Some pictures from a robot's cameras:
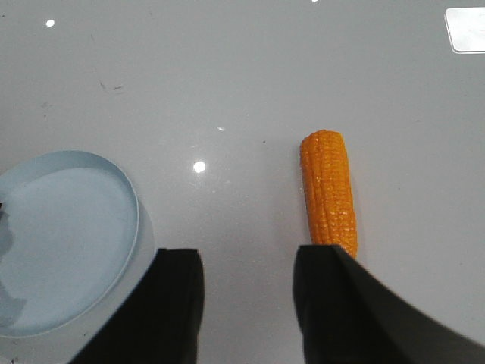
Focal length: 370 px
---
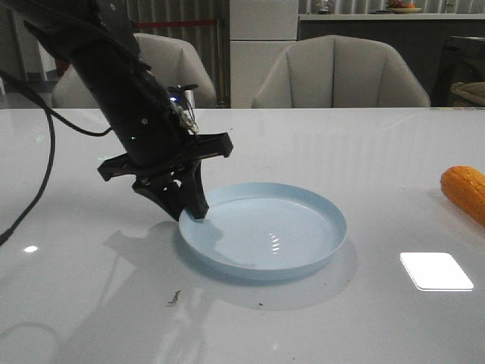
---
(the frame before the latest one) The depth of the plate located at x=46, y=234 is 37.9 centimetres.
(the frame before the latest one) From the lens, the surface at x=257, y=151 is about 39.9 centimetres away.
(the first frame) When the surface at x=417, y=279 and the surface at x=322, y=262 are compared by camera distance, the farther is the surface at x=417, y=279.
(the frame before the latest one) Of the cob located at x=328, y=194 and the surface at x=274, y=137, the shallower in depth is the cob located at x=328, y=194.
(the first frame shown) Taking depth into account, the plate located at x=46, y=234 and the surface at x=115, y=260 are 8.1 centimetres apart.
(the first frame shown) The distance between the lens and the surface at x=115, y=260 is 35.8 centimetres.
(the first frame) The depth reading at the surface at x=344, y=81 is 43.1 centimetres.
